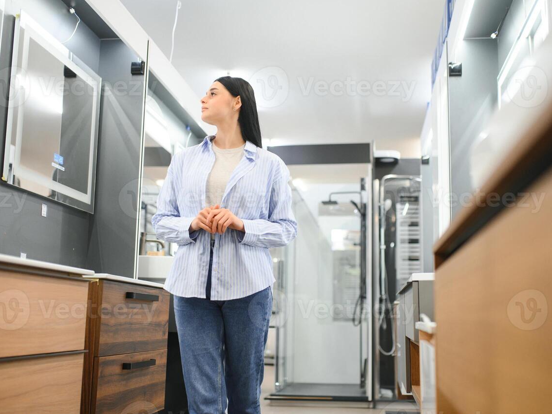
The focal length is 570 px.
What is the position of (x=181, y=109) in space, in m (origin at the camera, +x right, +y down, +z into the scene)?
(-0.61, -0.64, 3.75)

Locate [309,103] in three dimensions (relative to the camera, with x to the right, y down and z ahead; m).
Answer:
(0.37, -1.14, 6.22)

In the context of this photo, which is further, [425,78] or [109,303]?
[425,78]

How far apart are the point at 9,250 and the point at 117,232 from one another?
0.71 m

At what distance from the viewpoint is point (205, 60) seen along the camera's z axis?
534 centimetres

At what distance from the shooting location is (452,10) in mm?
2778

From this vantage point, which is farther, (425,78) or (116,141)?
(425,78)

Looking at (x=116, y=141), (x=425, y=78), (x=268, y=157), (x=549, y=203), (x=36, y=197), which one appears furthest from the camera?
(x=425, y=78)

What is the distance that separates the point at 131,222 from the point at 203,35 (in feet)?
8.12

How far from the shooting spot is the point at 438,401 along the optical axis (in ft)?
3.71

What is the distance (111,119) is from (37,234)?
83 cm

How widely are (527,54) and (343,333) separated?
12.7 ft

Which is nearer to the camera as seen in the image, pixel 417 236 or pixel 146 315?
pixel 146 315

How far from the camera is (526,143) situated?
0.51 m

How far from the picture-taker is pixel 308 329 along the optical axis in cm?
558

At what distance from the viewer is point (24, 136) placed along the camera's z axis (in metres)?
2.30

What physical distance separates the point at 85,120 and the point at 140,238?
0.77 m

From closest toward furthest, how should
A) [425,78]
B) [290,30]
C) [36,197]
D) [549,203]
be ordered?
[549,203] < [36,197] < [290,30] < [425,78]

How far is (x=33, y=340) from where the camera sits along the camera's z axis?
150 centimetres

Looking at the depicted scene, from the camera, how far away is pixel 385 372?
534 cm

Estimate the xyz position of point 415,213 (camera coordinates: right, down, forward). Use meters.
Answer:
(1.36, 0.06, 5.45)

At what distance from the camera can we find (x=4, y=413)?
134cm

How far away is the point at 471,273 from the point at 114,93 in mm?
2521
